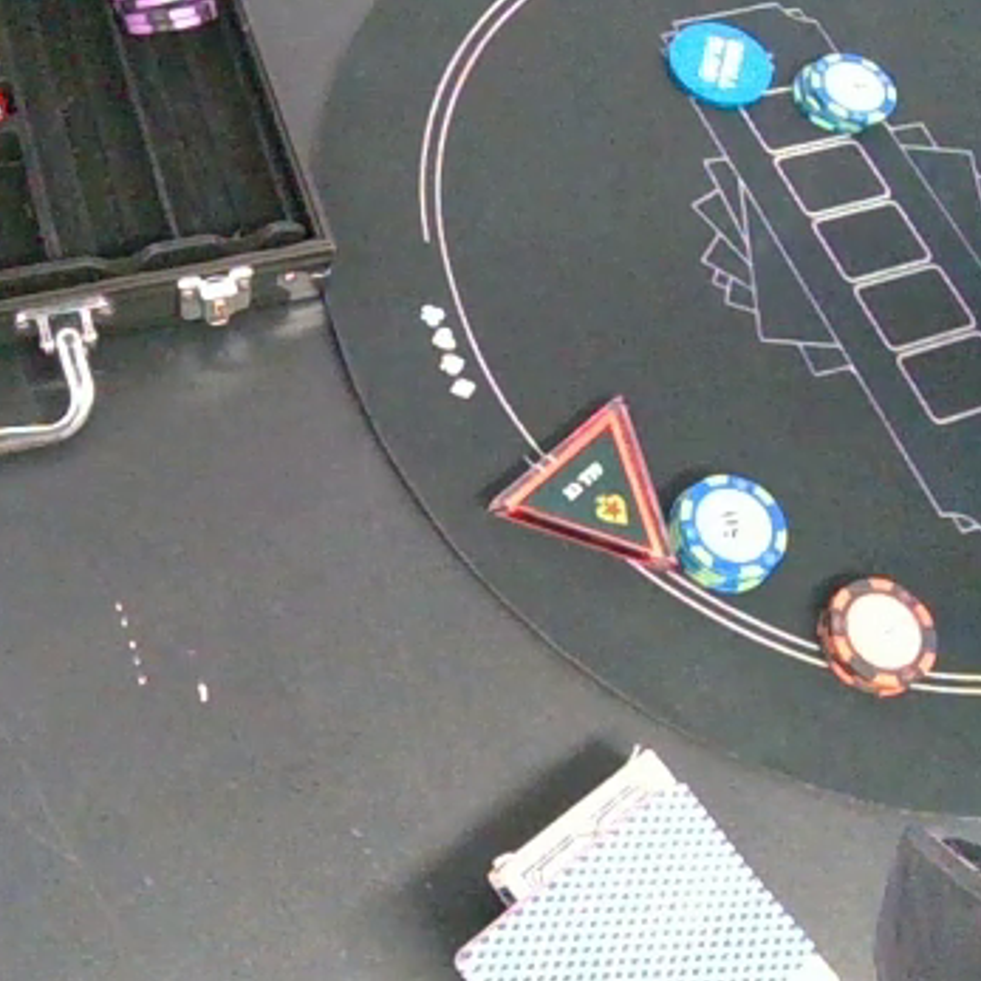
Query: Does the blue chip at (719, 60) fit in 0.029 m of space side to side? Return a boolean.
Result: false
Query: depth of the blue chip at (719, 60)
Answer in a sentence.
Result: Along the camera's viewing axis, the blue chip at (719, 60) is 0.505 m out.
Query: How far from the camera would you say the red triangle marker at (586, 493) is? Answer in a sentence.
Result: The distance from the camera to the red triangle marker at (586, 493) is 0.407 m.
